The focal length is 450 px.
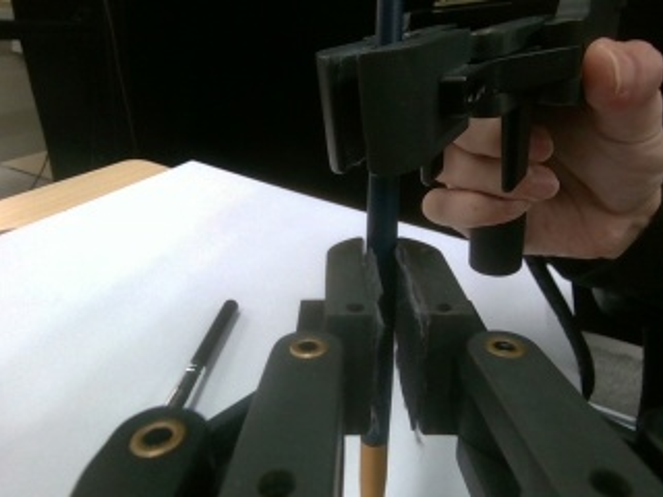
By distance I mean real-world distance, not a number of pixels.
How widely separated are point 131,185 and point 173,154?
3.303ft

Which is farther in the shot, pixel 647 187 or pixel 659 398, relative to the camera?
pixel 659 398

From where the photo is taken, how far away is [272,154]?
1.302 meters

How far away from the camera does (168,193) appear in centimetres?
52.5

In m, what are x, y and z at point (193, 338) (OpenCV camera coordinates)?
(-0.098, 0.064, 0.322)

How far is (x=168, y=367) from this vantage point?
29.6cm

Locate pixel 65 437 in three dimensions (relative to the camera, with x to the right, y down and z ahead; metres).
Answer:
(-0.143, 0.102, 0.242)

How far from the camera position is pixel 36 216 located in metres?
0.475

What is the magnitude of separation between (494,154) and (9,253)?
1.298 ft

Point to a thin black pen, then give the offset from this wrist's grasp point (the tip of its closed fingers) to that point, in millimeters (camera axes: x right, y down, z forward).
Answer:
[204, 351], offset (-96, 61, 185)

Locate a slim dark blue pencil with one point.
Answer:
(382,212)

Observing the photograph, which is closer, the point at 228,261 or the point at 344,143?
the point at 344,143

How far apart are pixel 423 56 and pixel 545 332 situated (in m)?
0.363

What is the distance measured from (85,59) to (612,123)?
1.414m

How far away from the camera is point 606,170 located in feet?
0.601

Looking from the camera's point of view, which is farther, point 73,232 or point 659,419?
point 73,232

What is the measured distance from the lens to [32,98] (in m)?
1.573

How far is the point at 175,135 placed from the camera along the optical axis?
4.699 ft

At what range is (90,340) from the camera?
30.7cm
